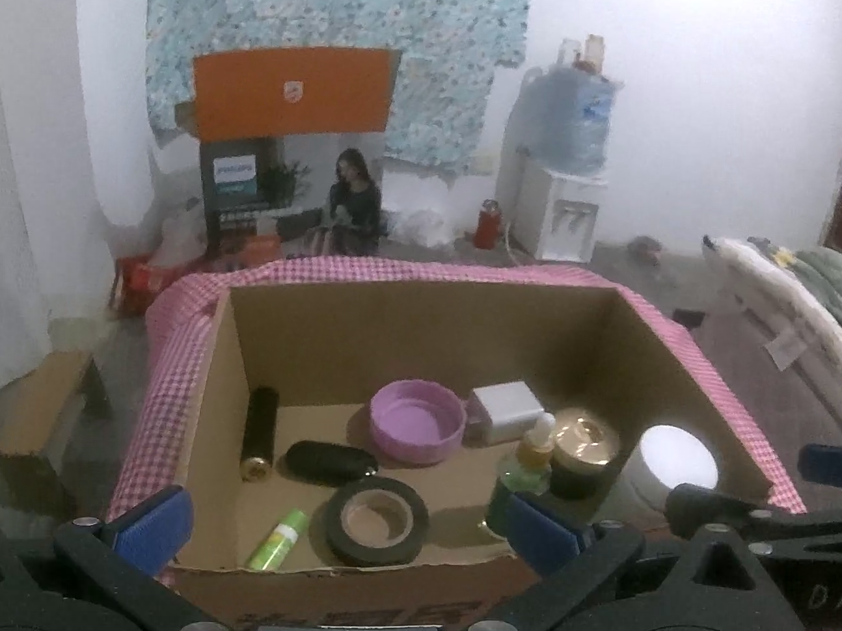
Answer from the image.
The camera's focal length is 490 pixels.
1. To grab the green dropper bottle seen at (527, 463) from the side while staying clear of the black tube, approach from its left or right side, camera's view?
right
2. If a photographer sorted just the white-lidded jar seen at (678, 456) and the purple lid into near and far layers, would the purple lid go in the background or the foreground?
the background
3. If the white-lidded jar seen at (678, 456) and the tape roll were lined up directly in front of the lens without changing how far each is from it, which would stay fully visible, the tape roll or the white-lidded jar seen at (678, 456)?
the white-lidded jar
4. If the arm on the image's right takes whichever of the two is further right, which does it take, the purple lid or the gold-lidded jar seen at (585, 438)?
the gold-lidded jar
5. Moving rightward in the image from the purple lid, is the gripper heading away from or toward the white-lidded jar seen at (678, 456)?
toward
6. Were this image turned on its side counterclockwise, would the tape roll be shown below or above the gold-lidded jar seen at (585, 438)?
below
